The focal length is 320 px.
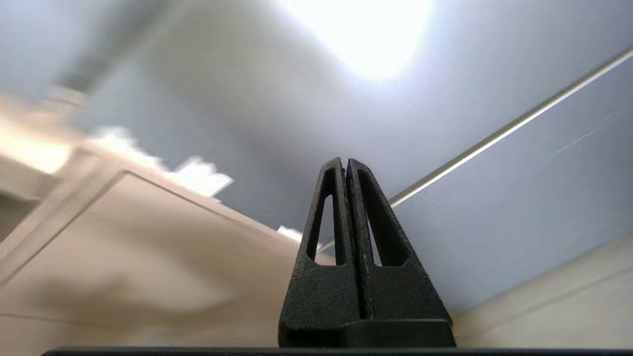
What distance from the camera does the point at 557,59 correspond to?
421 mm

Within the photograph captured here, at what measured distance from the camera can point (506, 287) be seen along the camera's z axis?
98.2cm

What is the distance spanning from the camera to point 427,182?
53.7cm

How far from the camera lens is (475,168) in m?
0.53

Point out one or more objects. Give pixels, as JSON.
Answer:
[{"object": "silver fronts", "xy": [519, 198]}]
